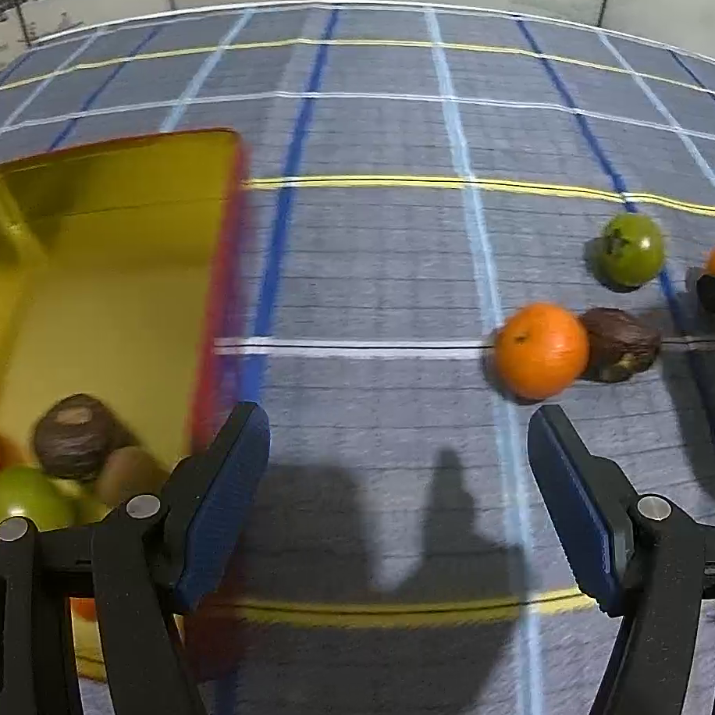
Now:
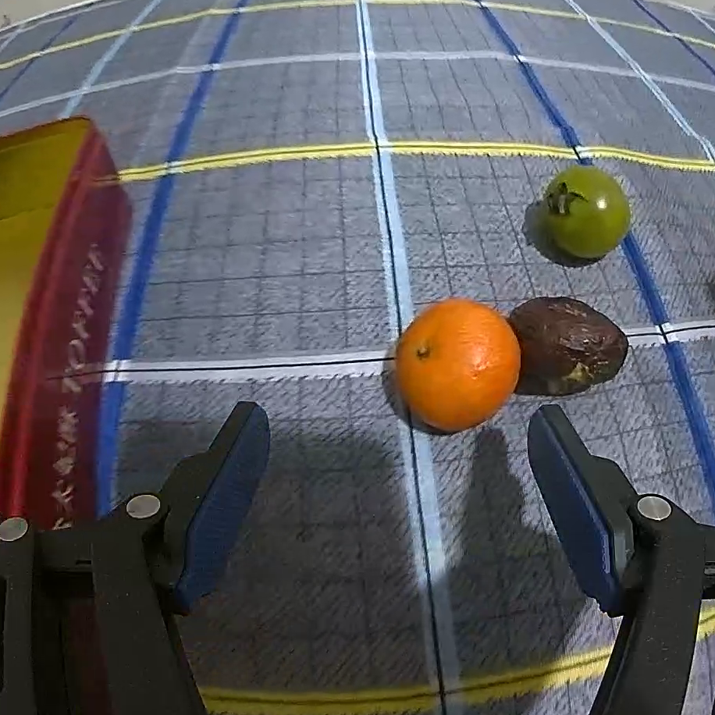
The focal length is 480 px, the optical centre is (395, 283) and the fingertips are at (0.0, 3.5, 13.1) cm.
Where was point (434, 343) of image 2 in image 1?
[530, 331]
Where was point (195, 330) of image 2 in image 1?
[326, 317]
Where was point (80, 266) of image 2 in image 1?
[232, 256]
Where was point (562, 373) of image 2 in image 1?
[614, 362]
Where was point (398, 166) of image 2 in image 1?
[483, 199]
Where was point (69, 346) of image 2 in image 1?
[227, 321]
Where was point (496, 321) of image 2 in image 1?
[571, 320]
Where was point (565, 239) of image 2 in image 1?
[615, 272]
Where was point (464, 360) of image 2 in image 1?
[551, 345]
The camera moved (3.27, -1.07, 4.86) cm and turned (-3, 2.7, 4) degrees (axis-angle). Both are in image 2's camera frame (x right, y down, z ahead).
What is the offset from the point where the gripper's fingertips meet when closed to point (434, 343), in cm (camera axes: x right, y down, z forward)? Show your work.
Match in image 1: (530, 331)
Lens distortion: small
With the camera's turn undone = (530, 331) rotated by (3, -2.7, -4) degrees = (508, 297)
Parallax in x = 508 − 434 = 74 px
Pixels from centre = 508 − 395 = 113 px
Depth = (focal length × move right − pixels from centre × move ahead) ÷ parallax = (480 × 3.27 − 113 × 4.86) ÷ 74 = (1569.6 − 549.18) ÷ 74 = 1020.42 ÷ 74 = 13.8 cm
Right of the camera = (x − centre x) × depth ÷ focal length = (434 − 395) × 13.8 ÷ 480 = 1.1 cm
Down from the camera = (y − centre y) × depth ÷ focal length = (343 − 283) × 13.8 ÷ 480 = 1.7 cm
From the fingertips = (right, down, depth) − fingertips = (1.1, 1.7, 13.8) − (0.0, 3.5, 13.1) = (1.1, -1.8, 0.7) cm
Would the fingertips close on that exact spot? maybe
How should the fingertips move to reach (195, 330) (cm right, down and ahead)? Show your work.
Match in image 1: (326, 317)
Lens distortion: too large to triangulate
Depth by eye ≈ 16.3 cm
Right of the camera ≈ -7.2 cm
Down from the camera ≈ 1.7 cm
From the fingertips = (right, down, depth) − fingertips = (-7.2, 1.7, 16.3) − (0.0, 3.5, 13.1) = (-7.2, -1.8, 3.2) cm
Would the fingertips close on that exact spot? no
